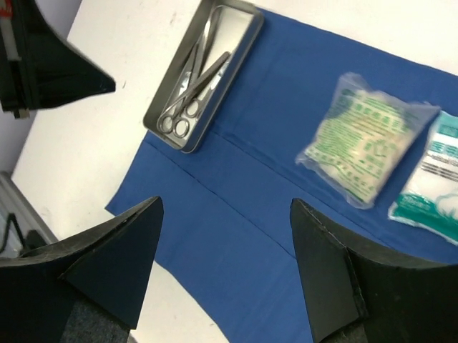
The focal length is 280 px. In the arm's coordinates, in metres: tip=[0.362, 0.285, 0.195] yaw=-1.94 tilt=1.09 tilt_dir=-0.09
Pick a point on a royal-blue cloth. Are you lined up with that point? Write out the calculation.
Royal-blue cloth: pixel (227, 193)
Going straight down, the gripper lands at: (307, 208)
Error right in the picture ≈ -0.099 m
Error up in the picture ≈ 0.020 m
Picture right, in the arm's axes = (cos(yaw), sin(yaw)) = (cos(-1.94), sin(-1.94)) = (-0.361, -0.933)
Picture up, in the arm's axes = (-sin(yaw), cos(yaw)) = (0.933, -0.361)
Move = error right × picture right + error up × picture up = -0.099 × (-0.361, -0.933) + 0.020 × (0.933, -0.361) = (0.054, 0.085) m
Target = tip + move = (0.362, 0.285) + (0.054, 0.085) = (0.416, 0.370) m
Distance to move = √(0.054² + 0.085²) = 0.101 m
Lined up (within 0.02 m)? 0.101 ≥ 0.02, so no
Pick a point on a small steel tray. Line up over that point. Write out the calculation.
Small steel tray: pixel (240, 21)
Going straight down, the gripper lands at: (307, 208)
Error right in the picture ≈ -0.077 m
Error up in the picture ≈ 0.246 m
Picture right, in the arm's axes = (cos(yaw), sin(yaw)) = (cos(-1.94), sin(-1.94)) = (-0.361, -0.933)
Picture up, in the arm's axes = (-sin(yaw), cos(yaw)) = (0.933, -0.361)
Move = error right × picture right + error up × picture up = -0.077 × (-0.361, -0.933) + 0.246 × (0.933, -0.361) = (0.257, -0.017) m
Target = tip + move = (0.362, 0.285) + (0.257, -0.017) = (0.619, 0.268) m
Distance to move = √(0.257² + (-0.017)²) = 0.258 m
Lined up before the move (within 0.02 m)? 0.258 ≥ 0.02, so no
